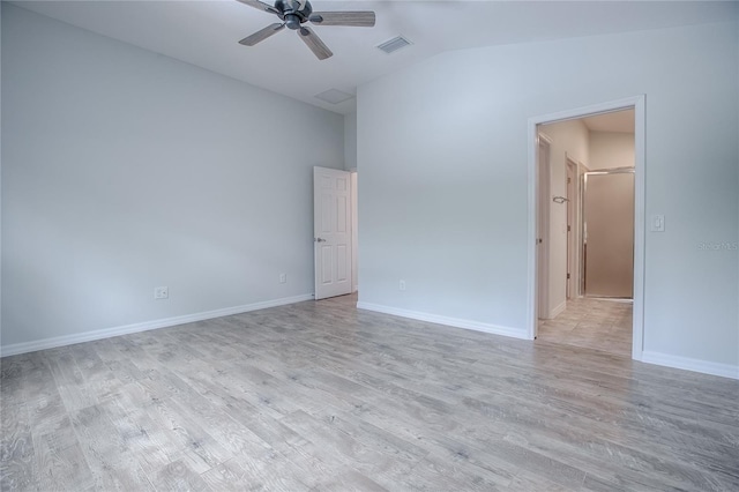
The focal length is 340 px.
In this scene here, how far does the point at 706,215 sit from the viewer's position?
2.55 m

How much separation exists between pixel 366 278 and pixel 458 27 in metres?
3.05

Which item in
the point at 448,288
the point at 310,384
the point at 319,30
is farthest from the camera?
the point at 448,288

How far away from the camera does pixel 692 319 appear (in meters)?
2.62

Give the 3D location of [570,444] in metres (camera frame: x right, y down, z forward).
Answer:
(1.01, 0.99, 1.72)

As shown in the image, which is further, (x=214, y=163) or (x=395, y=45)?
(x=214, y=163)

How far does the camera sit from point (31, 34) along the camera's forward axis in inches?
121

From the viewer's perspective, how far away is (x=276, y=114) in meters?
4.98

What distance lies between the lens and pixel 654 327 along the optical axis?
9.08 ft

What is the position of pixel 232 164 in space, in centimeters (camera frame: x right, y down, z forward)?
(-179, -106, 451)

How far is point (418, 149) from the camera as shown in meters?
4.15

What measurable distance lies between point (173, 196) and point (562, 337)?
4.49 meters

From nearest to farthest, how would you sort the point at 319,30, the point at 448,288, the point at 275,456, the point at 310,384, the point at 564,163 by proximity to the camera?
the point at 275,456 < the point at 310,384 < the point at 319,30 < the point at 448,288 < the point at 564,163

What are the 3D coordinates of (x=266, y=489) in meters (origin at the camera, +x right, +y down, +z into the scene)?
(-0.43, 1.01, 1.44)

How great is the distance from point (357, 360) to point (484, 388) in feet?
3.35

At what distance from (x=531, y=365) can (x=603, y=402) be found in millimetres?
617

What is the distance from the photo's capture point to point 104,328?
3.51 metres

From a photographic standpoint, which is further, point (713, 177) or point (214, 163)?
point (214, 163)

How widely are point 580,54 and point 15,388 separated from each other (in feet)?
16.6

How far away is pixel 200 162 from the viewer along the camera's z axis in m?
4.20

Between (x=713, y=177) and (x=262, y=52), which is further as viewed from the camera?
(x=262, y=52)

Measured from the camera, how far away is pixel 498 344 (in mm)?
3232

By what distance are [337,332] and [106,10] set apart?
364 centimetres
